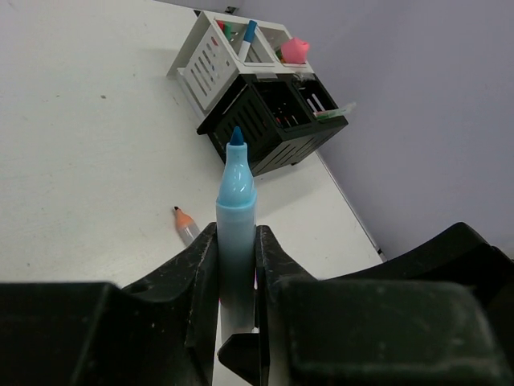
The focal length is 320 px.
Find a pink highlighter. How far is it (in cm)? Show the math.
Location: (291, 52)
Opposite edges: (280, 47), (306, 54)
Apparent size = √((306 - 280)² + (54 - 47)²) = 27 px
Physical size ≈ 4.4 cm
Distance from the camera = focal length · physical size / apparent size = 320 · 4.4 / 27 = 52.1 cm
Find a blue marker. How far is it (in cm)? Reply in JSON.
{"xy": [236, 200], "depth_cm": 11.3}
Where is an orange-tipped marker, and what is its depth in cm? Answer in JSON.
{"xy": [188, 229], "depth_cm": 39.7}
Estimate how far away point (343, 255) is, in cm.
57.0
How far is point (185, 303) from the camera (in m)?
0.06
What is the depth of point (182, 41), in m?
0.58
